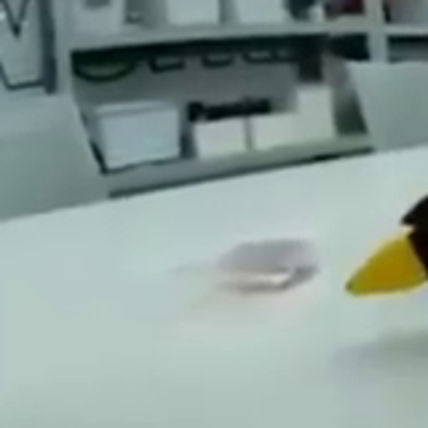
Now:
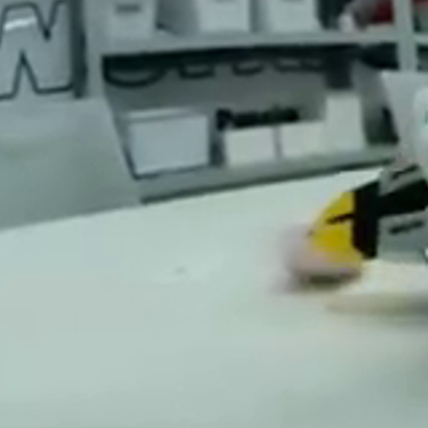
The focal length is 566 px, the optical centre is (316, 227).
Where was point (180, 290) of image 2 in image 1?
[157, 288]
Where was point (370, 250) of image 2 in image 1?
moved
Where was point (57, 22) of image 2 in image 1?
[26, 18]
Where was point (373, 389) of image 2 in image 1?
[360, 388]
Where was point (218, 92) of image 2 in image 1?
[188, 84]
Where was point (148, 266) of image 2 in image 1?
[124, 264]
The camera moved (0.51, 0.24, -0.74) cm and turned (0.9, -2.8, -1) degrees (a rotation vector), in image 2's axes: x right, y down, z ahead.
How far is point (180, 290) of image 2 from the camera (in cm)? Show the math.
In image 1: (157, 288)
Lens distortion: too large to triangulate
Depth by eye ≈ 45.4 cm
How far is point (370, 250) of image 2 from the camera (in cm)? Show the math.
In image 1: it moved, so can't triangulate
Depth by eye ≈ 39.4 cm
